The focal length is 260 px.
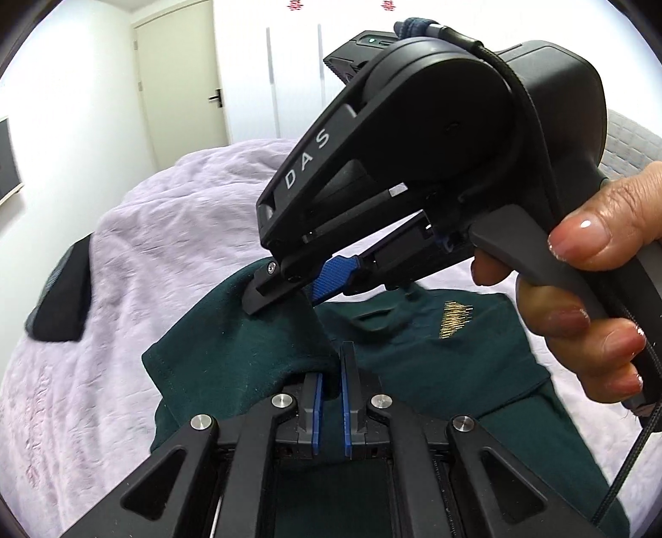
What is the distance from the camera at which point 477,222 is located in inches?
3.11

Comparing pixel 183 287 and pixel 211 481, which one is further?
pixel 183 287

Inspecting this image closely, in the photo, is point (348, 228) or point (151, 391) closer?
point (348, 228)

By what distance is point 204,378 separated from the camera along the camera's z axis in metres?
0.117

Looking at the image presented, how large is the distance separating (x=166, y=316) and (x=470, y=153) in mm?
396

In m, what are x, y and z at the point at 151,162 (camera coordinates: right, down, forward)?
(-1.782, -1.083, 2.028)

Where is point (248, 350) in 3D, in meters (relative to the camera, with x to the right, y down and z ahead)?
(-0.039, 0.038, 0.116)

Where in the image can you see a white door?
(178,77)

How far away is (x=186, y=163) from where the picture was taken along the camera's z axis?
2.496 ft

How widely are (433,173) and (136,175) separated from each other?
2579 millimetres

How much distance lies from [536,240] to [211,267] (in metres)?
0.434

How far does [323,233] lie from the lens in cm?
9.9

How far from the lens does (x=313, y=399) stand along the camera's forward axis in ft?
0.259

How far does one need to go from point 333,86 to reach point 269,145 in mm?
1282

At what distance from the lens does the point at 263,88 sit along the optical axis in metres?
1.581

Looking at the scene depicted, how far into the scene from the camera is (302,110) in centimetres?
176.9

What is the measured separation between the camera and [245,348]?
117mm

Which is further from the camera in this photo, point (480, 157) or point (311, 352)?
point (311, 352)
